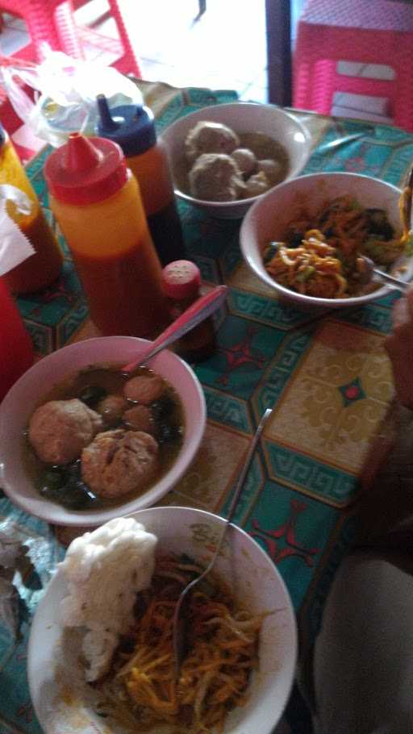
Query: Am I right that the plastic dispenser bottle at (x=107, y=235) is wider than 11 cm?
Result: no
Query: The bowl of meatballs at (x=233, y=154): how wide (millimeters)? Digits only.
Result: 150
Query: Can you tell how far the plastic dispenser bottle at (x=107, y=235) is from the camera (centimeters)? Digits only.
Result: 66.8
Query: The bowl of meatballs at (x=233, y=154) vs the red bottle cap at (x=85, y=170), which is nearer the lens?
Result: red bottle cap
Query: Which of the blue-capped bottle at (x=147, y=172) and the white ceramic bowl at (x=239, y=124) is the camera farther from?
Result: white ceramic bowl
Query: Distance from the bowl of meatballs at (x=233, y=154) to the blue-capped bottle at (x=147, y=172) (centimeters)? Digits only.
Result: 15.7
